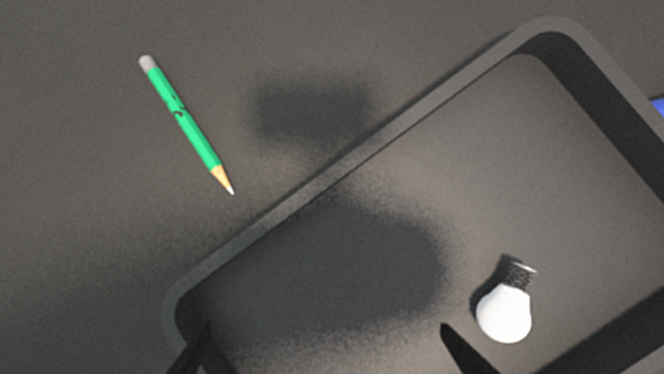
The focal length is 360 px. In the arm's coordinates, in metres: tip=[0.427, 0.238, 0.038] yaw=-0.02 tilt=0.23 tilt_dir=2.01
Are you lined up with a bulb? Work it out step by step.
Bulb: pixel (507, 306)
Spot straight below the gripper: (328, 285)
Gap right in the image ~ 0.080 m
Gap up in the image ~ -0.002 m
Image right, in the arm's axes = (cos(yaw), sin(yaw)) = (cos(-0.02), sin(-0.02)) = (1.000, -0.020)
Image up, in the arm's axes = (-sin(yaw), cos(yaw)) = (0.020, 1.000)
Move = gap right * image right + gap up * image up = 0.080 * (1.000, -0.020) + (-0.002) * (0.020, 1.000) = (0.080, -0.004) m
Goal = tip + move = (0.427, 0.238) + (0.080, -0.004) = (0.507, 0.234) m
Distance to move = sqrt(0.080**2 + (-0.004)**2) = 0.080 m
Lined up (within 0.02 m)? 0.080 >= 0.02, so no
